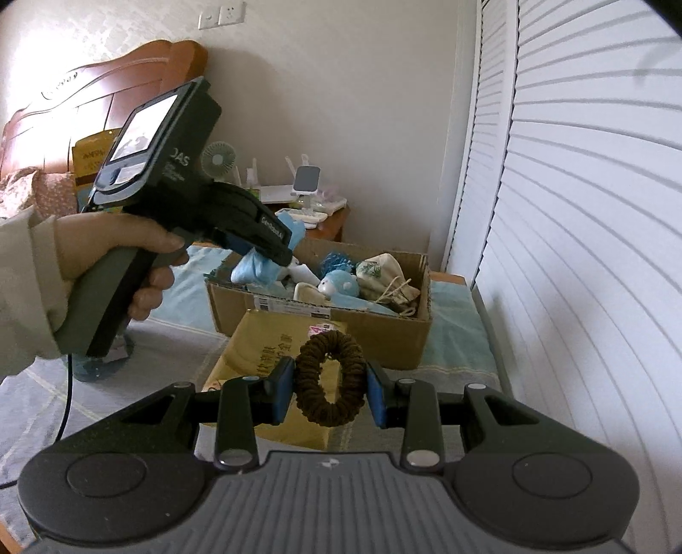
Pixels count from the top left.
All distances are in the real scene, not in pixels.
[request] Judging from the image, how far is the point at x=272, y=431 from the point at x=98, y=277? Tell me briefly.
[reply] ~5.8 inches
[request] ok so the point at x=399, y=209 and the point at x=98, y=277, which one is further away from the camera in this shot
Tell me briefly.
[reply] The point at x=399, y=209.
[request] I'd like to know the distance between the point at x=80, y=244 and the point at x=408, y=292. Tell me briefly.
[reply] About 12.6 inches, straight-line.
